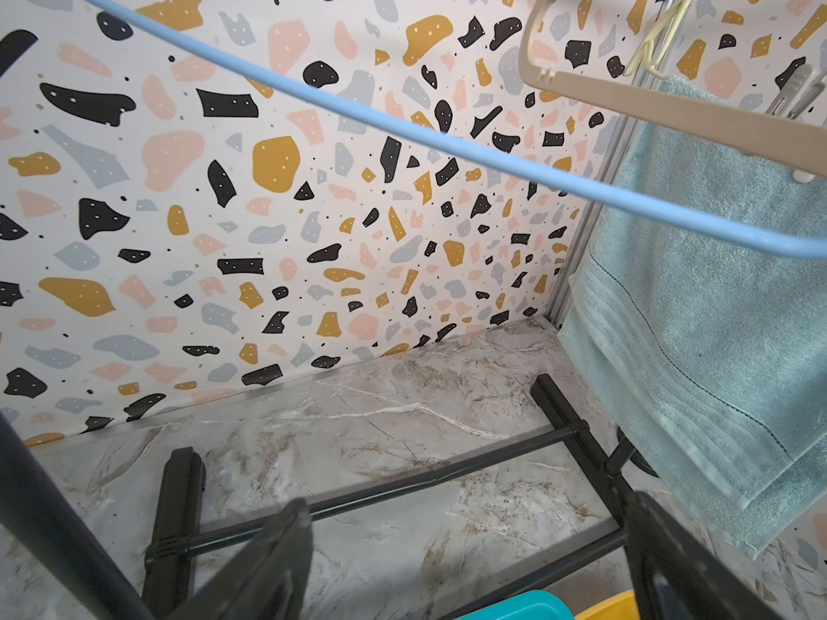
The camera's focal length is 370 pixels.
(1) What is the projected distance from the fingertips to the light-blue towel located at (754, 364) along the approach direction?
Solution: 18.4 cm
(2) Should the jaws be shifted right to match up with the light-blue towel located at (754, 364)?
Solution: yes
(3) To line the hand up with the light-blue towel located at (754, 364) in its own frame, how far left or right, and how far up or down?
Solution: 23.6 cm right; 8.7 cm down
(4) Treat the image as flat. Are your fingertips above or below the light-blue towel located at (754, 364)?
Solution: below
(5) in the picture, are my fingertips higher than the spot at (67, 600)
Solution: yes
